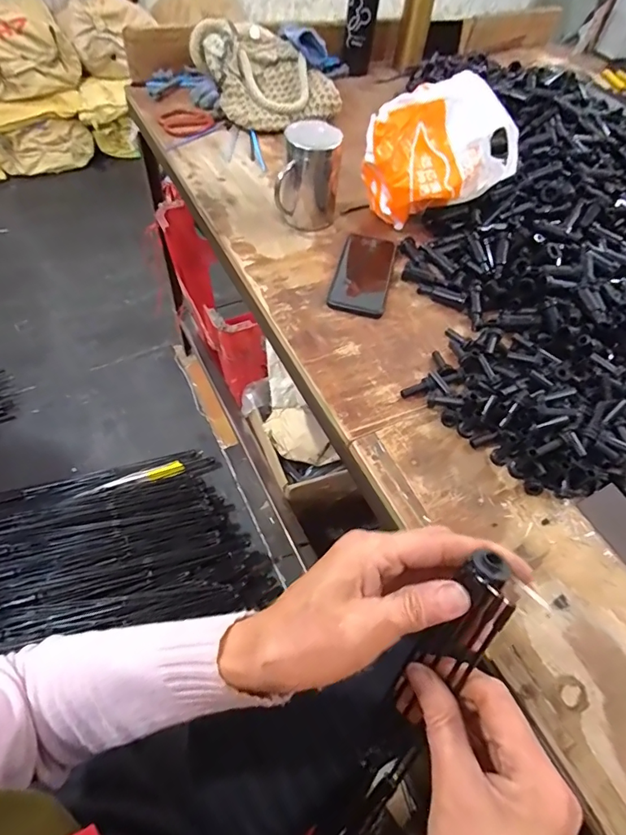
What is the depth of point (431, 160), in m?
0.582
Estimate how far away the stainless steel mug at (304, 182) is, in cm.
63.5
